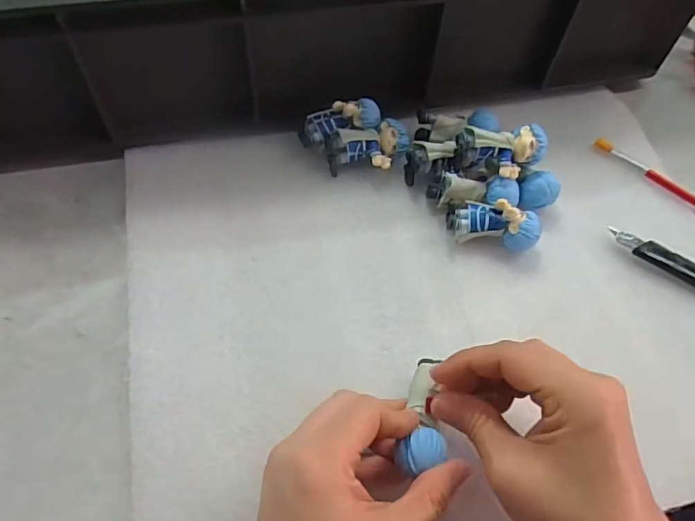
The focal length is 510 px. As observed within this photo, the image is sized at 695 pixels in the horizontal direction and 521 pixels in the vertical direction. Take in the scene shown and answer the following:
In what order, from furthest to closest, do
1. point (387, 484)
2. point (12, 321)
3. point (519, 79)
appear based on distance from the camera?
point (519, 79)
point (12, 321)
point (387, 484)

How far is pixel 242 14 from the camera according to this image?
0.314 m

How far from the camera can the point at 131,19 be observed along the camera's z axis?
313 millimetres

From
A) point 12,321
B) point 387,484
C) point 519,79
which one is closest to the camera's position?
point 387,484

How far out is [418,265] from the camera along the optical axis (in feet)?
1.124

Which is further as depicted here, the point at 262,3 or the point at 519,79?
the point at 519,79

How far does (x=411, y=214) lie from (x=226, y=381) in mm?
172

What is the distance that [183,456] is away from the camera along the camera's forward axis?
266 millimetres

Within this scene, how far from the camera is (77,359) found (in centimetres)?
30.0

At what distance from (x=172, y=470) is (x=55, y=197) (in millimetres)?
218

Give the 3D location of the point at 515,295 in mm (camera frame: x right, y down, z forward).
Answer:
(111, 23, 338)

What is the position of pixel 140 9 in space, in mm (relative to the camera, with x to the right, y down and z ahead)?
(-125, -151, 308)

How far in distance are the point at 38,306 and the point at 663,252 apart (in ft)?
1.353

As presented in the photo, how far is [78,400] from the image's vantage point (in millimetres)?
288

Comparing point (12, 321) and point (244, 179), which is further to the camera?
point (244, 179)

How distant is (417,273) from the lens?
339 mm

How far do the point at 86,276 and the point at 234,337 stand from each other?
11.1 cm

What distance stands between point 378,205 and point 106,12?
0.681ft

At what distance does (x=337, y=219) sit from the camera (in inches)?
14.14

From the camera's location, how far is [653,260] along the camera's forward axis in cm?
34.9

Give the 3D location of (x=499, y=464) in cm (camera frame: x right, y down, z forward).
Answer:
(6.5, 8.8, 22.0)

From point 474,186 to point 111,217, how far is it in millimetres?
255
